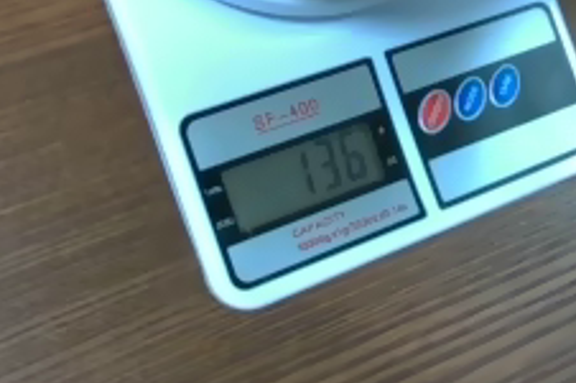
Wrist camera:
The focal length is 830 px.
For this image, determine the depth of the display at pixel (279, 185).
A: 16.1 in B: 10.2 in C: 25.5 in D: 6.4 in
B
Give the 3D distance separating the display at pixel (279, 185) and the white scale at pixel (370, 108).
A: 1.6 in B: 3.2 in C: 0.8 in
A
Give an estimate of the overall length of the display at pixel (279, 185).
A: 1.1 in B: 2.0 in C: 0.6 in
B
